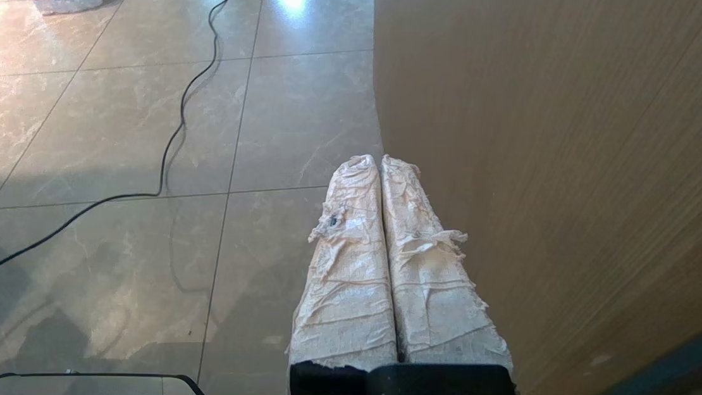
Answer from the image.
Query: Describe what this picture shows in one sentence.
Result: A gripper with two fingers wrapped in frayed, pale tape points down over a shiny tiled floor with black cables, next to a brown wood-grain surface.
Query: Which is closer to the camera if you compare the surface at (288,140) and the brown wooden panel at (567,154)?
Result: brown wooden panel at (567,154)
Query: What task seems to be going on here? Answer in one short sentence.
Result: The gripper is closed and empty, so no clear task is under way.
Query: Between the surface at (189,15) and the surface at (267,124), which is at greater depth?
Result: surface at (189,15)
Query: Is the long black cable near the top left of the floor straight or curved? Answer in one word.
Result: Curved
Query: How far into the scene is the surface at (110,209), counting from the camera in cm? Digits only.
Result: 97.8
